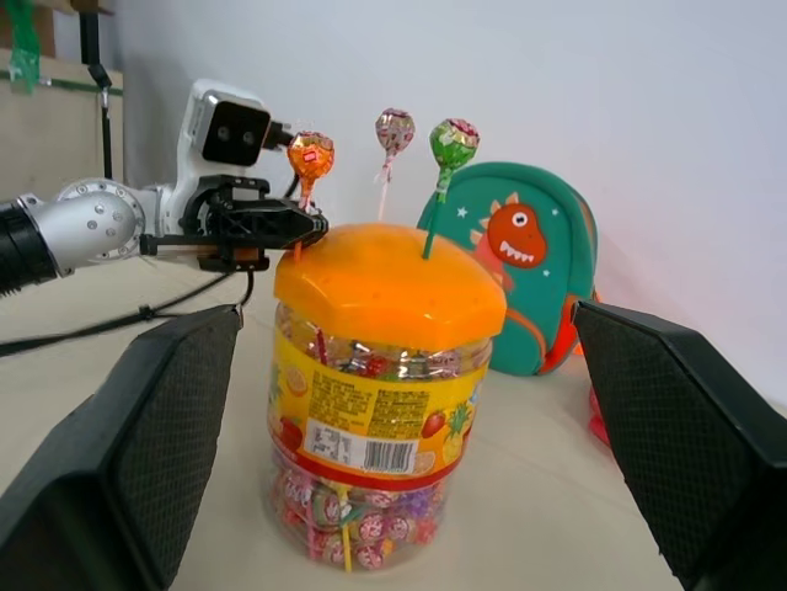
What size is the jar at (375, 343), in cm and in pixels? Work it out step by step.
Real span ≈ 22.6 cm
Edges: (312, 557), (409, 229)
Span in pixels = √((409 − 312)² + (557 − 229)²) = 342 px
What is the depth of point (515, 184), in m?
0.628
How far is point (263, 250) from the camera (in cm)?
33.3
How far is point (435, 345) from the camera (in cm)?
25.7
